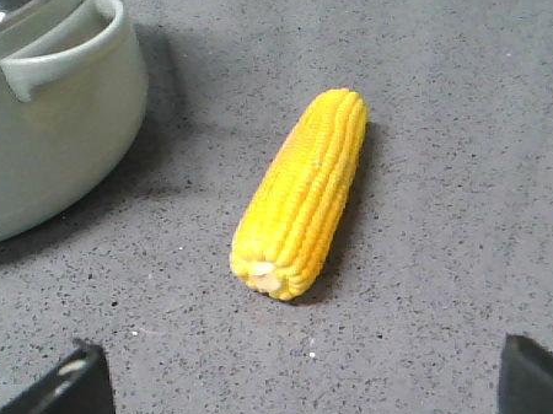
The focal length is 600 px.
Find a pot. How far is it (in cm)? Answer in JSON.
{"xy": [23, 70], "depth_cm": 28.9}
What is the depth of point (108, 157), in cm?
37.3
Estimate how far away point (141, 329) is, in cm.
32.5
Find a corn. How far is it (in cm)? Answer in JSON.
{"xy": [286, 227], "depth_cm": 30.9}
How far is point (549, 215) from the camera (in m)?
0.361
